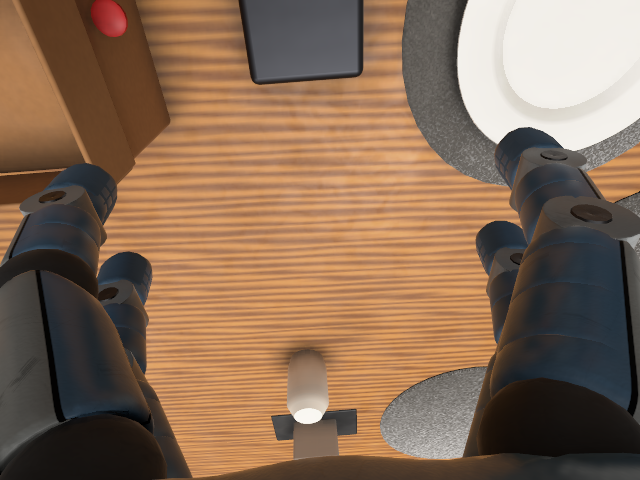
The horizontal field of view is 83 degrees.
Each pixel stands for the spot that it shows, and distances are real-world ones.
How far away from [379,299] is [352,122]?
28.7 cm

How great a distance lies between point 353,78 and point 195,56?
166mm

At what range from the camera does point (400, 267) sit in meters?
0.539

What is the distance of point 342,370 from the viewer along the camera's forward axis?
67.2 centimetres

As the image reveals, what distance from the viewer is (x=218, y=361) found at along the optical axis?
25.19 inches

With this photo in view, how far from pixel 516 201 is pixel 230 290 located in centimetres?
49.5

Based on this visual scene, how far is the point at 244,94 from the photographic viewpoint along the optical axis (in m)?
0.391

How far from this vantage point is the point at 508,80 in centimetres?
38.6

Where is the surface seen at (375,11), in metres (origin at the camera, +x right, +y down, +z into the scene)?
(0.055, -0.225, 0.354)

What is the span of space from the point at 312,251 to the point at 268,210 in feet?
0.294

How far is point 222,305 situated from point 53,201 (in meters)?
0.487

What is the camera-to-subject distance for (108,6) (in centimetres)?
25.3

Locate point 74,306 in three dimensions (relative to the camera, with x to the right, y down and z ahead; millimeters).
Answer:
(-43, 12, 63)

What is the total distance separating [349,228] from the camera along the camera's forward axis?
49.5 cm

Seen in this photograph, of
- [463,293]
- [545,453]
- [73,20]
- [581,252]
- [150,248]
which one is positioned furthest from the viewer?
[463,293]

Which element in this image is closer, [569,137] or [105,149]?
[105,149]

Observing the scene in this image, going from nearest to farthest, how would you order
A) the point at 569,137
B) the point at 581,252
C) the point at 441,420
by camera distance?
1. the point at 581,252
2. the point at 569,137
3. the point at 441,420

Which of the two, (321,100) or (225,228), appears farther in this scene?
(225,228)

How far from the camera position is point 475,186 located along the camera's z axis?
0.468 metres

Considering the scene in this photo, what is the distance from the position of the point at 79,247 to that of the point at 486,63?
1.329 ft

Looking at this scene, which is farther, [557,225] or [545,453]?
[557,225]

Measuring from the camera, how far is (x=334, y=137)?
1.386 feet

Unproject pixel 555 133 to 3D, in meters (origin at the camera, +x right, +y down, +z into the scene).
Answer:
(0.270, -0.122, 0.411)
